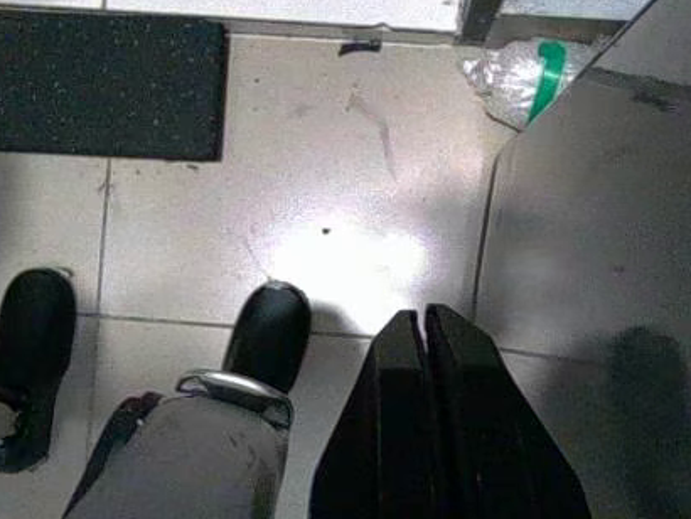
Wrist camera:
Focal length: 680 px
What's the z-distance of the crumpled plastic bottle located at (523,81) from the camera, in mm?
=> around 577 millimeters
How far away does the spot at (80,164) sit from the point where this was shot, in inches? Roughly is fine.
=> around 26 inches
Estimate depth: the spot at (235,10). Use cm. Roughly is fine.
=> around 61 centimeters
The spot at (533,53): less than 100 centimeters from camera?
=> yep
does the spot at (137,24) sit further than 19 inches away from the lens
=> yep
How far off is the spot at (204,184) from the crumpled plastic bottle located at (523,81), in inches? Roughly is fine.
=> around 12 inches
